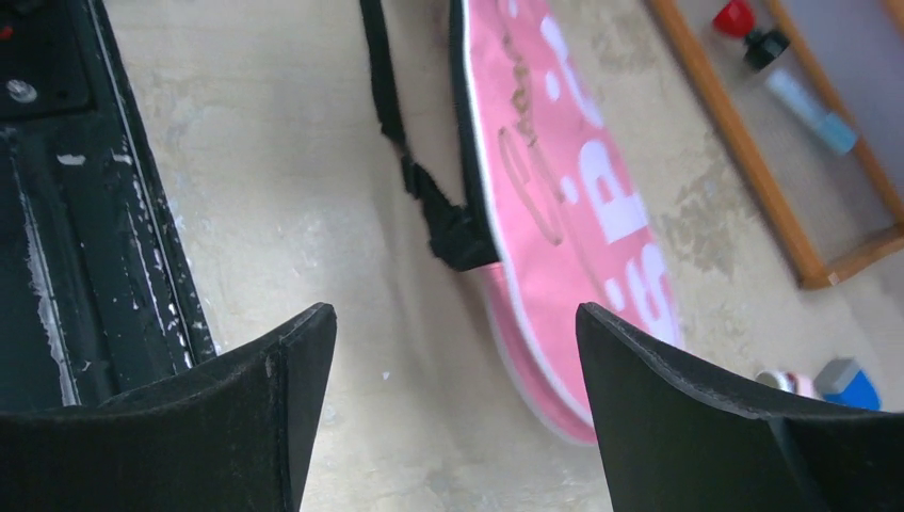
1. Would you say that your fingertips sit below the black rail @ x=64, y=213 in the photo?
yes
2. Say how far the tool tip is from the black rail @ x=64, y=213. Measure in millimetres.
290
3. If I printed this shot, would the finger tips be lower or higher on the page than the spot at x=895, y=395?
higher
